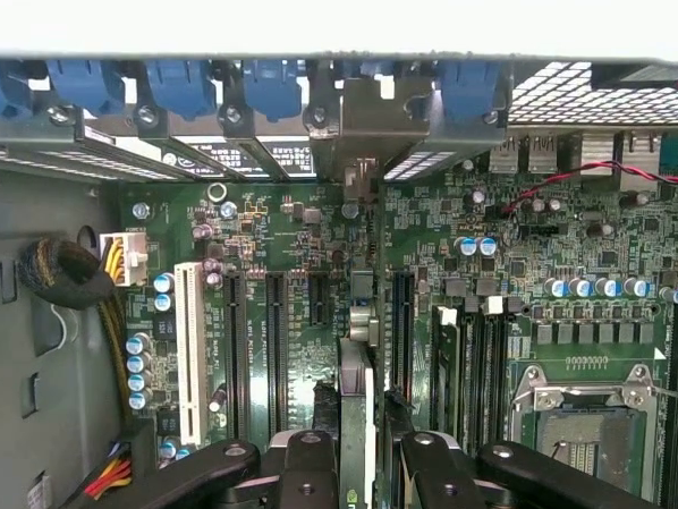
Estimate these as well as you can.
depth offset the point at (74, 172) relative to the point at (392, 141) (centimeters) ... 5
